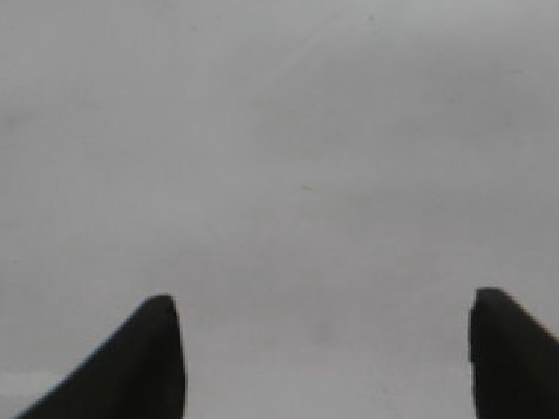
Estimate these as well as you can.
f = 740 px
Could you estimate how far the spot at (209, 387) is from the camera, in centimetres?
That's 28.3 centimetres.

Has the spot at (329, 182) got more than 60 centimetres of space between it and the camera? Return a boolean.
false

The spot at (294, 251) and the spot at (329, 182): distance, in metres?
0.029 metres

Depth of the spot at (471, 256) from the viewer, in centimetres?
That's 25.4 centimetres.

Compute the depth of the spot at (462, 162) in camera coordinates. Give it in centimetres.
Its depth is about 25.5 centimetres.

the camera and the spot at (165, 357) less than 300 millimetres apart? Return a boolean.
true

